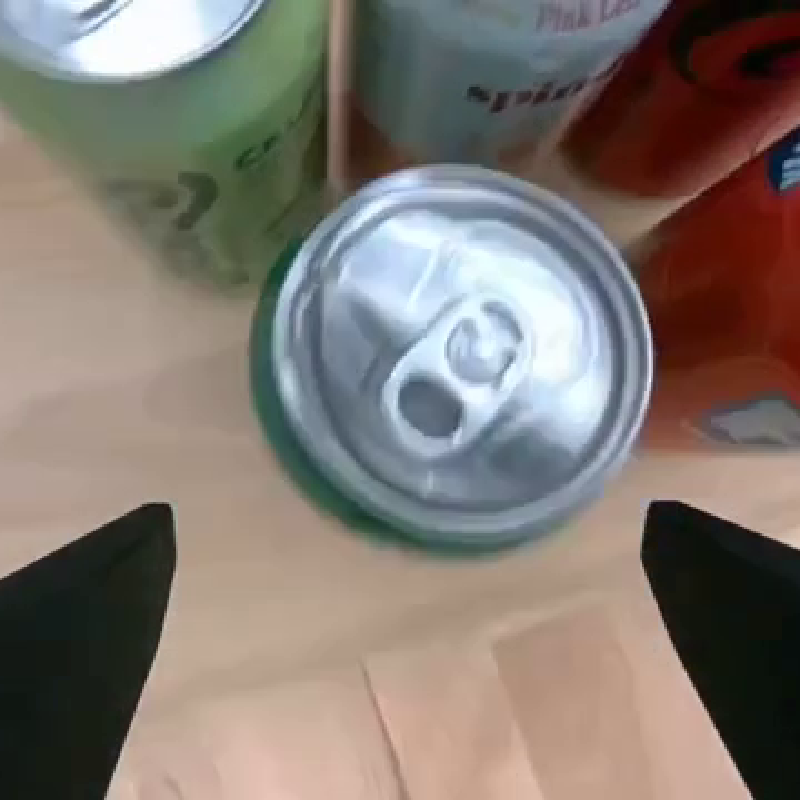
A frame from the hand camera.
If the green can located at (165,90) were knocked directly away from the silver can located at (452,347), would it slide toward the left or right edge of the picture? Answer: left
If you cut out the silver can located at (452,347) and the green can located at (165,90) and pasted them in a row reversing their left-to-right order, which would be leftmost, the silver can located at (452,347) or the green can located at (165,90)? Answer: the silver can
Does a band rising from the image's bottom edge touch the green can located at (165,90) before it touches the silver can located at (452,347)? Answer: no
